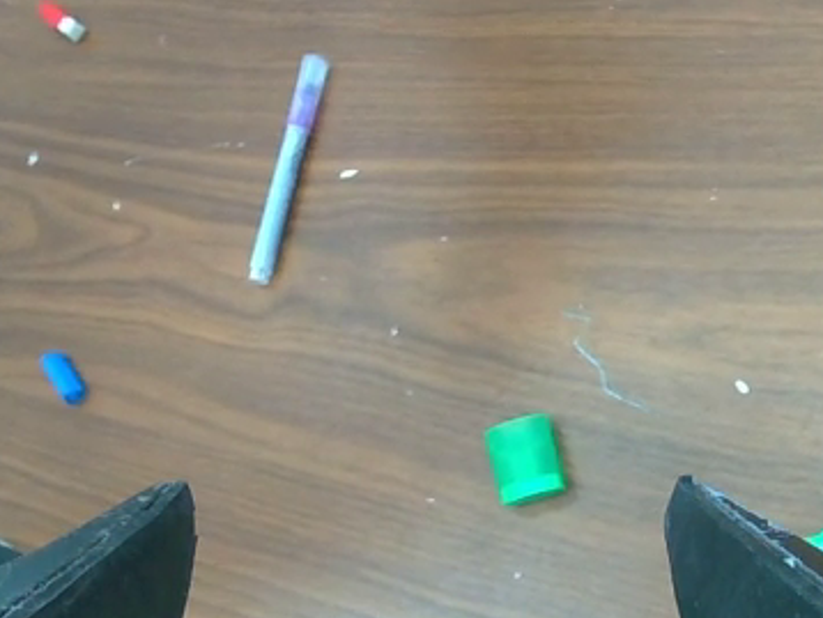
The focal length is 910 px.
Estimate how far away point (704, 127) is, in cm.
36.4
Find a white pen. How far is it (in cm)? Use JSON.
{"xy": [316, 70], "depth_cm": 45.1}
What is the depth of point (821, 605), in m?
0.09
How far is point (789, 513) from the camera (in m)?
0.32
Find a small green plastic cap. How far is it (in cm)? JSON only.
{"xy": [525, 460], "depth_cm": 34.8}
